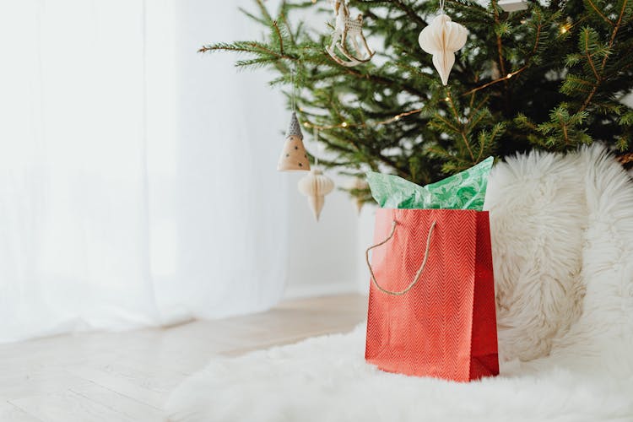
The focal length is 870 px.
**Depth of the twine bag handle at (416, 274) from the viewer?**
About 1.36 metres.

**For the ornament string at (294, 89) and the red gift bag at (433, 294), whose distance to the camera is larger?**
The ornament string, I'd say.

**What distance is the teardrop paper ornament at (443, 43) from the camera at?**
The depth is 1.31 metres.

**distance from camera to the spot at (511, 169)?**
The spot at (511, 169) sits about 1.49 metres away.

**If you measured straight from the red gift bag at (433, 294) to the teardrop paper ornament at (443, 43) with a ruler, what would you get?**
Around 0.38 metres.

